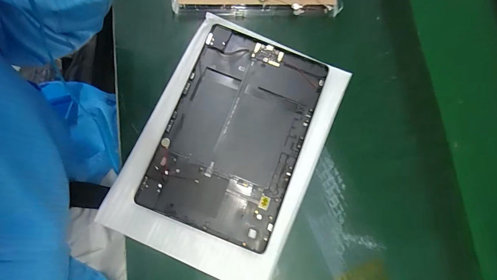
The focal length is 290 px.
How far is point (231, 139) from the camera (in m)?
0.338
